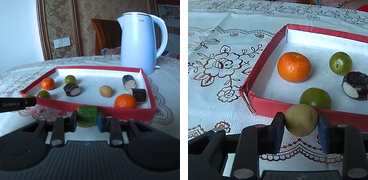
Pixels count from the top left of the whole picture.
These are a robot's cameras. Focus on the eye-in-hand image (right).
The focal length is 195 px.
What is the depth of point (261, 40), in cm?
34.7
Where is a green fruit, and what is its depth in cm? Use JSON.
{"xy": [340, 63], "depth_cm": 26.4}
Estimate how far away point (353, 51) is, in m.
0.34
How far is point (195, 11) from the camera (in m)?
0.45
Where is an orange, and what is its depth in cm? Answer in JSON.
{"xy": [294, 67], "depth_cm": 23.6}
